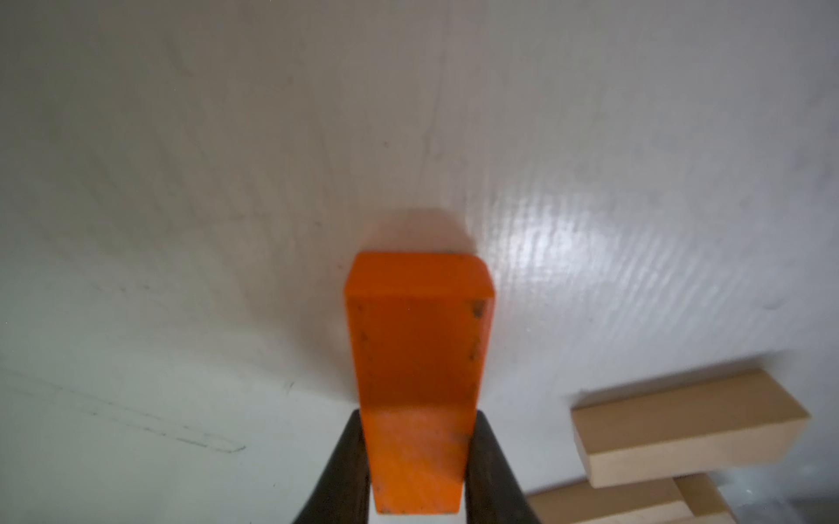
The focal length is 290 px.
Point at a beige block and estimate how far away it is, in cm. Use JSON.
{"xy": [726, 422], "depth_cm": 8.6}
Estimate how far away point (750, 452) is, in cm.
9.1
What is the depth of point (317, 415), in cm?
10.4
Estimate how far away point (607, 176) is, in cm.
5.5
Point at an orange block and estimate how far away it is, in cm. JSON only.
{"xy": [421, 352], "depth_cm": 6.1}
